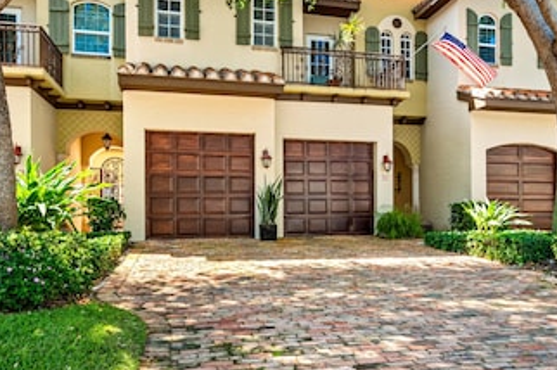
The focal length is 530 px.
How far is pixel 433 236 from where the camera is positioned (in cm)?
1227

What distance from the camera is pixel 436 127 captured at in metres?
16.5

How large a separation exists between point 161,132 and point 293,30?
452 centimetres

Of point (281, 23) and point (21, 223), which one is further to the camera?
point (281, 23)

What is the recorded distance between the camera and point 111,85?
1547cm

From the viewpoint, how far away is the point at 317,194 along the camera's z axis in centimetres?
1487

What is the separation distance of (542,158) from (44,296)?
1446cm

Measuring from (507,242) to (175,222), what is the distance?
811cm

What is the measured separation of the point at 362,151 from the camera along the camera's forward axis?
15.0 m

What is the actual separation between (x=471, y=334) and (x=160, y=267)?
18.7 ft

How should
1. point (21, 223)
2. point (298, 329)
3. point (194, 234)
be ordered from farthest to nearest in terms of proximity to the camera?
point (194, 234), point (21, 223), point (298, 329)

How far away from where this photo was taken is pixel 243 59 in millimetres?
14252

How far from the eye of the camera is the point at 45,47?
13.7 metres

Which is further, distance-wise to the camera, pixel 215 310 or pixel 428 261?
pixel 428 261

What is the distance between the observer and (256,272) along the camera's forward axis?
28.4 feet

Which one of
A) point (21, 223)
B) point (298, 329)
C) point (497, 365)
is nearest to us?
point (497, 365)

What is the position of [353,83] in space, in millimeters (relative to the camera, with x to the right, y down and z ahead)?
(2154, -2844, 14711)

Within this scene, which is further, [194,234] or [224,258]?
[194,234]

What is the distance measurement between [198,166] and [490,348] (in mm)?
10193

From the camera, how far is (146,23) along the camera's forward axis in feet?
45.5

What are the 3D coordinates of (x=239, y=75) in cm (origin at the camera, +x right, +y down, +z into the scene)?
(-90, -268, 1301)

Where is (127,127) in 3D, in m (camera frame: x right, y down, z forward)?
(-3.67, -1.42, 13.38)

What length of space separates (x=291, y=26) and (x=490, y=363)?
11853 millimetres
